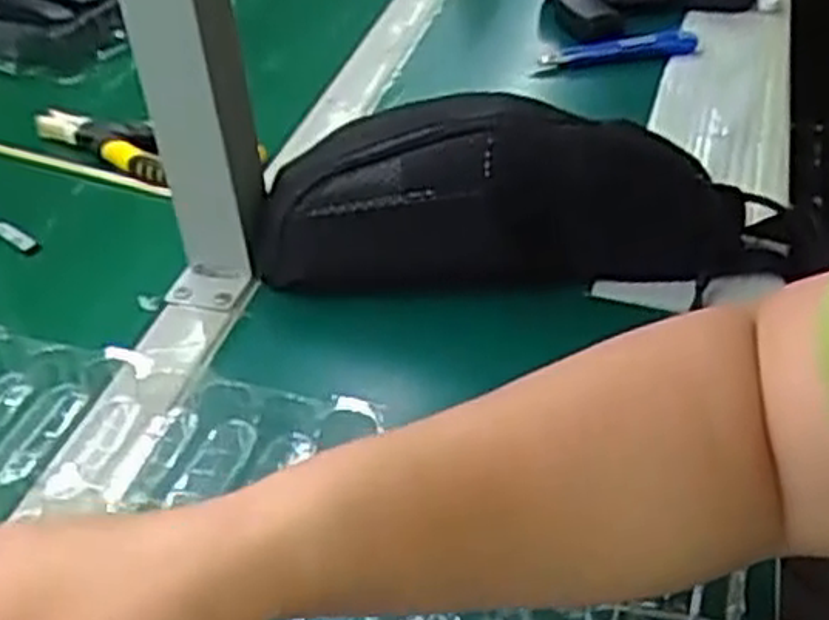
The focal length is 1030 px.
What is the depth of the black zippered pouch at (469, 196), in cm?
61.4
